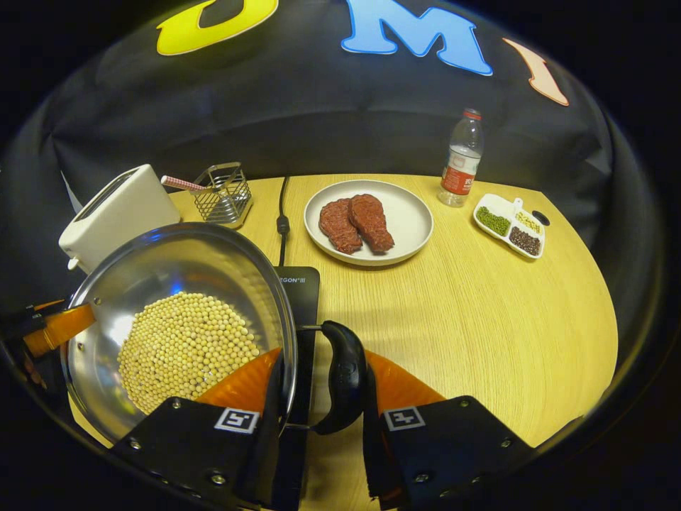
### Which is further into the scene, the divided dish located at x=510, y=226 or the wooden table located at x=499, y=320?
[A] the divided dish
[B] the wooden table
[A]

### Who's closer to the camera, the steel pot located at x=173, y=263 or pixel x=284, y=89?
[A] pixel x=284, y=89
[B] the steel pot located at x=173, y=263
[B]

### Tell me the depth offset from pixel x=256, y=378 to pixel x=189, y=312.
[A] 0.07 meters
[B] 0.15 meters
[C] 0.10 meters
[C]

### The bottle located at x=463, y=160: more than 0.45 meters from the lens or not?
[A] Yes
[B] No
[B]

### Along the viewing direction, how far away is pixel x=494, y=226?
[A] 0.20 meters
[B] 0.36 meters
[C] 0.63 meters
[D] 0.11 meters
[B]

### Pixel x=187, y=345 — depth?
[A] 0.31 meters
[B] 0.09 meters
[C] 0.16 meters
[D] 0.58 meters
[C]

